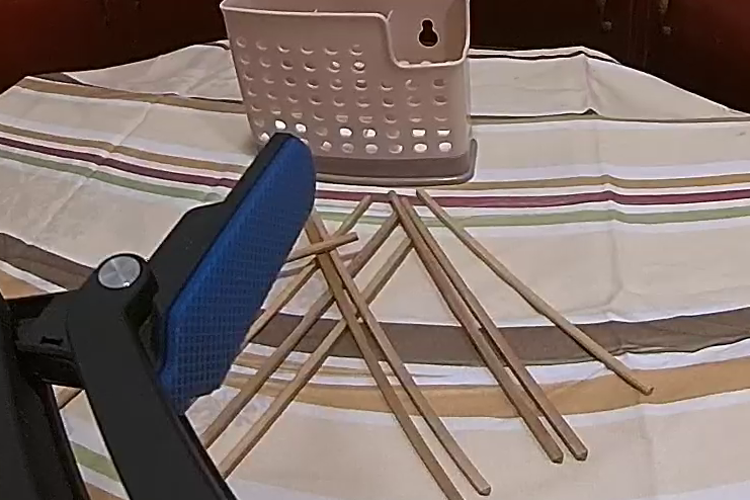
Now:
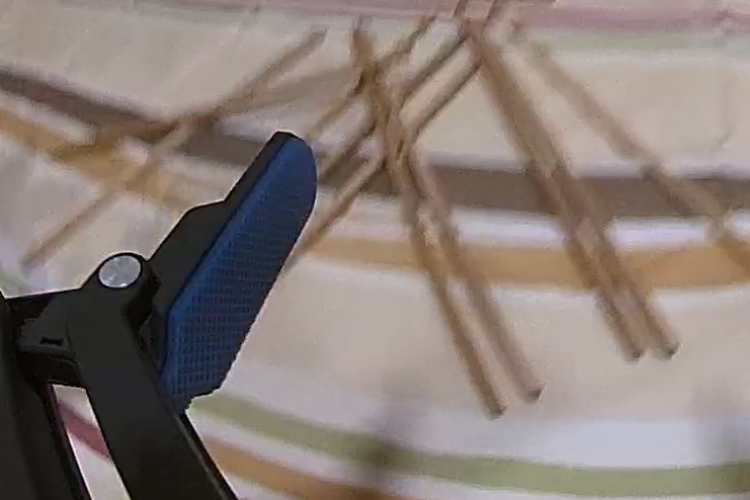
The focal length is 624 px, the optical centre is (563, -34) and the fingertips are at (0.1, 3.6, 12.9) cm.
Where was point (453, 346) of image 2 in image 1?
[418, 460]
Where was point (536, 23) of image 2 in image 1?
[454, 204]
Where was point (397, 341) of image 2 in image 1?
[372, 461]
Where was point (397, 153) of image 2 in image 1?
[355, 317]
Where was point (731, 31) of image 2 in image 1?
[617, 202]
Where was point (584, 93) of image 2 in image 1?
[498, 263]
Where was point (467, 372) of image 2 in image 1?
[431, 478]
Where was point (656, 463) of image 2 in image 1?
out of view
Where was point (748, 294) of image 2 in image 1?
[638, 414]
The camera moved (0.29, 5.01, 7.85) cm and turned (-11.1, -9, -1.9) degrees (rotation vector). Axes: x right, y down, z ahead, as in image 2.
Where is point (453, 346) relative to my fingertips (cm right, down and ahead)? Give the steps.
Same point in image 1: (418, 460)
Lens distortion: too large to triangulate
Estimated depth ≈ 20.2 cm
Right of the camera ≈ -4.2 cm
Down from the camera ≈ 14.4 cm
From the fingertips = (right, down, depth) - fingertips = (-4.2, 14.4, 20.2) - (0.1, 3.6, 12.9) = (-4.3, 10.8, 7.3) cm
Between the fingers? no
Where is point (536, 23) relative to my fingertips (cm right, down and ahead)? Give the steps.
Same point in image 1: (454, 204)
Lens distortion: too large to triangulate
Estimated depth ≈ 39.0 cm
Right of the camera = (x - centre x) * depth / focal length = (536 - 563) * 39.0 / 624 = -1.7 cm
Down from the camera = (y - centre y) * depth / focal length = (23 - (-34)) * 39.0 / 624 = 3.6 cm
From the fingertips = (right, down, depth) - fingertips = (-1.7, 3.6, 39.0) - (0.1, 3.6, 12.9) = (-1.8, 0.0, 26.1) cm
Between the fingers? no
